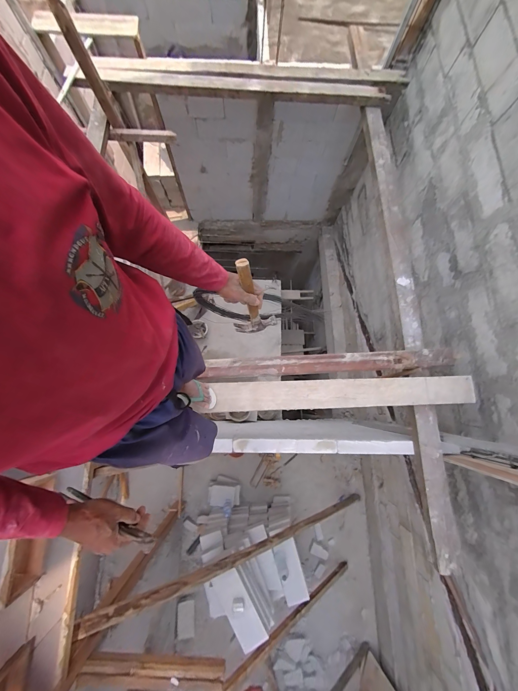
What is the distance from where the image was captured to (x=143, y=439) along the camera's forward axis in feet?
1.799

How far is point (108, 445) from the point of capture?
1.404 ft

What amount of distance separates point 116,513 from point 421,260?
2.382 m

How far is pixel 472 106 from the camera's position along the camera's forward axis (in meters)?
1.597

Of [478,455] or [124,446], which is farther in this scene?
[478,455]

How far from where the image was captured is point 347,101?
1844 mm

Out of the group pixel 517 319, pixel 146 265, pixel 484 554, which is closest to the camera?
pixel 146 265

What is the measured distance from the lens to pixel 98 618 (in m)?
1.317

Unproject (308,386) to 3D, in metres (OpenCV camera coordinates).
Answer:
(0.275, 0.225, 1.432)

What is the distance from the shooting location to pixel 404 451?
1.481m

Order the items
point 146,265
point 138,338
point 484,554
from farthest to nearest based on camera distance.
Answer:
point 484,554 → point 146,265 → point 138,338

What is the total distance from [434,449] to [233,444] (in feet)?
3.673

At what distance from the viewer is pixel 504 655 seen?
138.2 cm

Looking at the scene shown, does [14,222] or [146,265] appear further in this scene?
[146,265]

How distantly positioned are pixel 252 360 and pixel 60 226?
1.274 meters

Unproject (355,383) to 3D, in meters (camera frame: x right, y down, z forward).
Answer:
(0.528, 0.207, 1.422)

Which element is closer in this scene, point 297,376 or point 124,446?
point 124,446

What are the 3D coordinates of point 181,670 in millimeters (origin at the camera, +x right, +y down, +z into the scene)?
(-359, 1499, 1196)

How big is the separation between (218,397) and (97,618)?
1265 millimetres

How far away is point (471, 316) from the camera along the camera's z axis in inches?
63.40

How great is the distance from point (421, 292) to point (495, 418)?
98.4 cm

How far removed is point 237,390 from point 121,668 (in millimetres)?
1382

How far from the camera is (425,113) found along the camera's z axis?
78.13 inches
